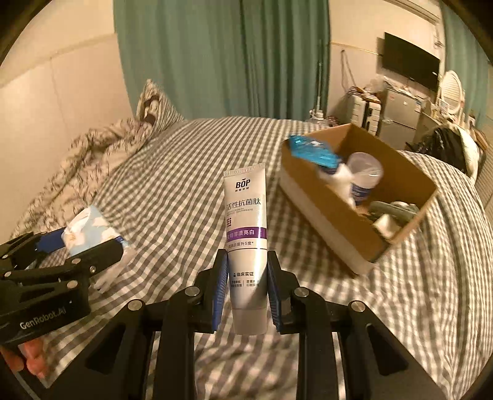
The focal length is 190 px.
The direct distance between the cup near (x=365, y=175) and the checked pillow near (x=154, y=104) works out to fifty-nine centimetres.
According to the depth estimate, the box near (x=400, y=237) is sixteen centimetres from the camera.
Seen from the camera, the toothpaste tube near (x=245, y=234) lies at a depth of eleven centimetres.
